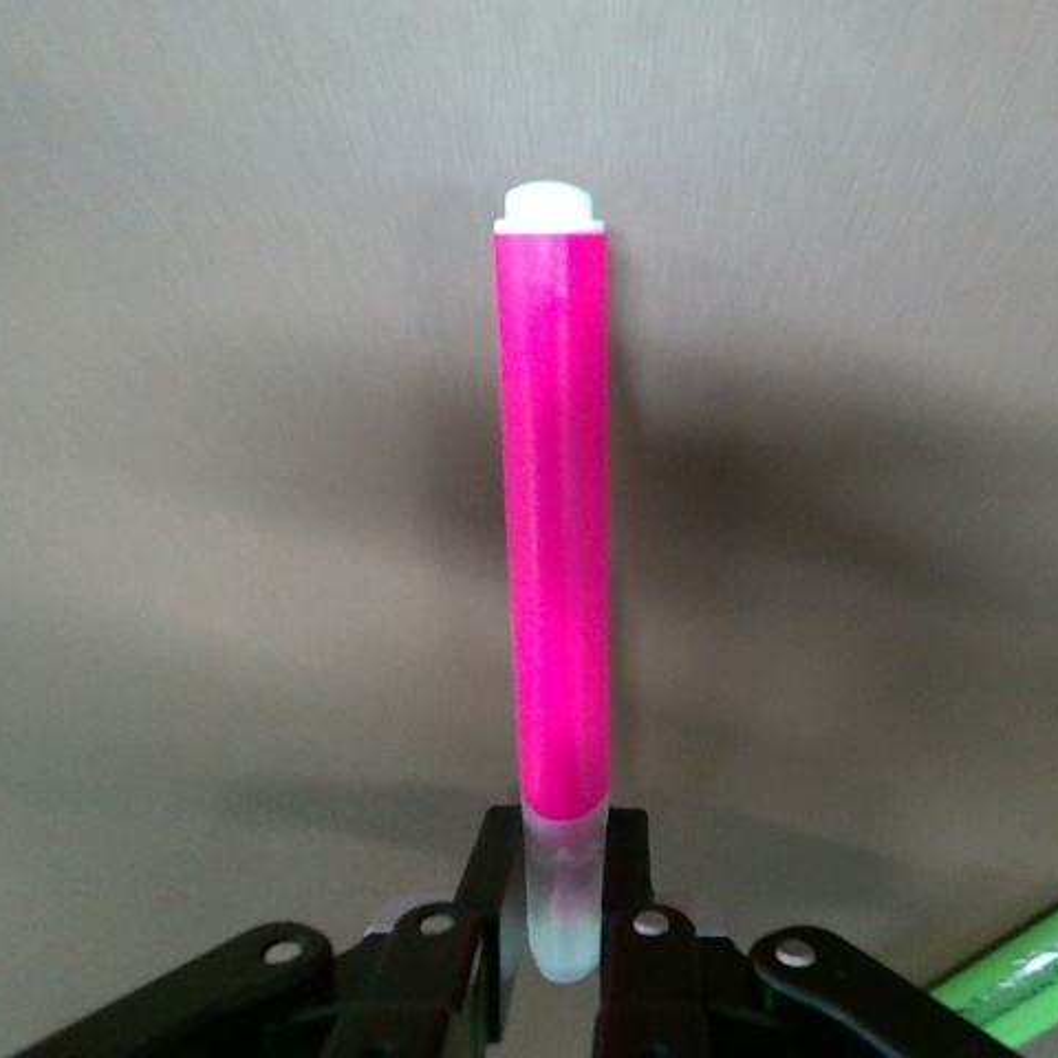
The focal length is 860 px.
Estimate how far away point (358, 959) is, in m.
0.118
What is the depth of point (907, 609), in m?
0.149
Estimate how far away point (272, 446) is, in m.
0.145
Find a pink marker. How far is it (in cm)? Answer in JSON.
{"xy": [549, 241], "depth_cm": 11.1}
